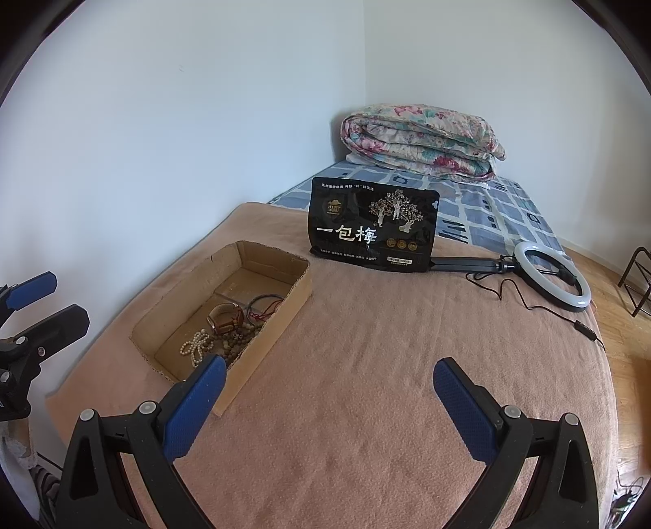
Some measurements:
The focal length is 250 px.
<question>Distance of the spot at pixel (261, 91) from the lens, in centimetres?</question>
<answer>approximately 56.0 centimetres</answer>
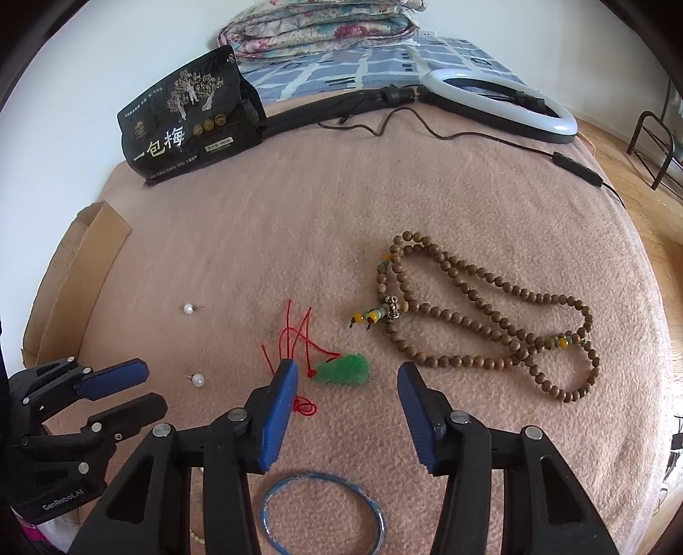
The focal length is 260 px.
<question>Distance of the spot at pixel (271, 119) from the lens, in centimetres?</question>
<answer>approximately 27.3 centimetres</answer>
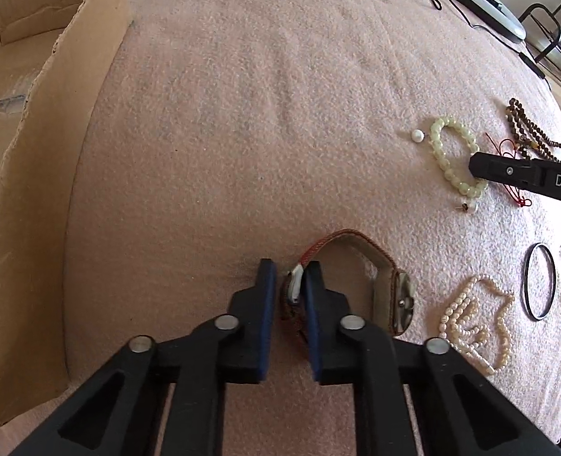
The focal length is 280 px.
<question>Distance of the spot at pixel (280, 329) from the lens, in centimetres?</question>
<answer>approximately 12.0 centimetres</answer>
